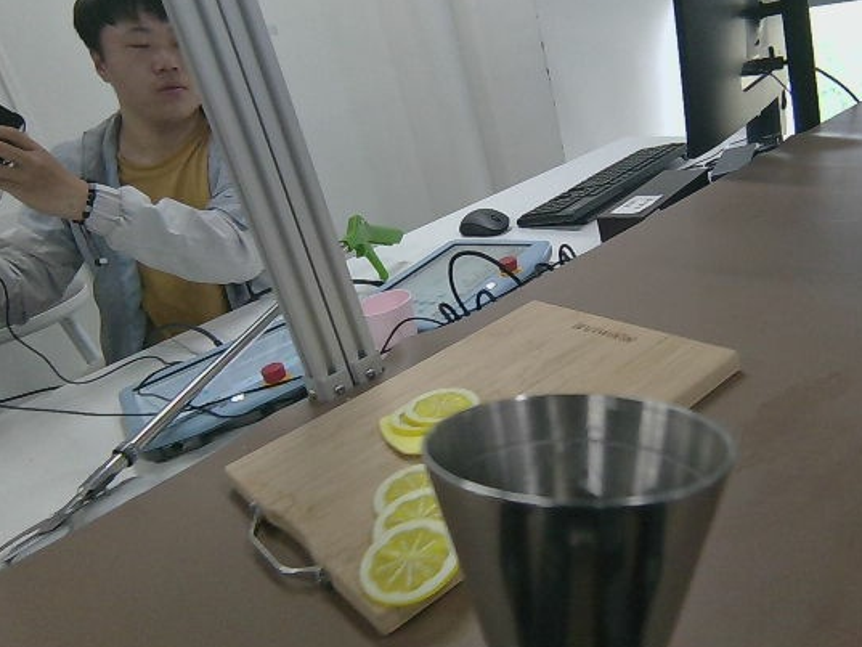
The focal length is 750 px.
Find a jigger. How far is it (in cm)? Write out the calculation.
Position in the image: (591, 535)
Opposite edges: (453, 539), (703, 539)
Apparent size = 703 - 453 = 250 px
Physical size ≈ 4.6 cm
Distance from the camera = focal length · physical size / apparent size = 750 · 4.6 / 250 = 13.8 cm
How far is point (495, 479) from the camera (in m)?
0.16
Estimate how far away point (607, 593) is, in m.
0.13
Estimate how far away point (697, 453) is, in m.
0.15
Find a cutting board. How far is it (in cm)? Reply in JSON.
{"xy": [312, 482], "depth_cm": 52.5}
